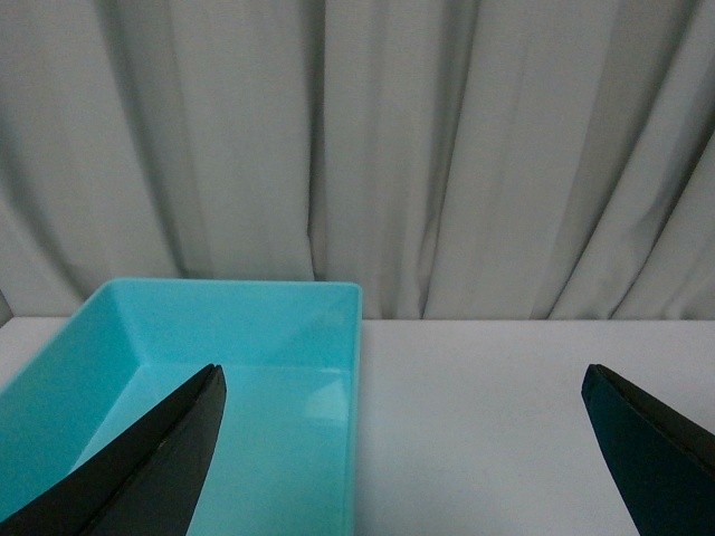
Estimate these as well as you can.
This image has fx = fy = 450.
What is the depth value of point [362, 383]? Roughly is fine. Looking through the camera, point [362, 383] is about 45 cm away.
Would point [683, 360] be farther from the viewpoint than point [476, 46]? (Y/N) Y
For this photo, is point [246, 384] or point [132, 41] closer to the camera? Of point [246, 384] and point [132, 41], the camera is closer to point [132, 41].
How far from point [683, 360] is point [683, 398]? Roughly is fine. As the crow flies, point [683, 398] to point [683, 360] is 6 cm.
what depth is point [683, 398] at
Roughly is fine. Point [683, 398] is at a depth of 44 cm.
Compute the depth of point [297, 190] in camera coordinates. Roughly is fine. Looking through the camera, point [297, 190] is about 42 cm away.
How far apart are point [362, 383] and point [246, 384] in real space, point to point? Roughly is fine. Between point [362, 383] and point [246, 384], the distance is 12 cm.
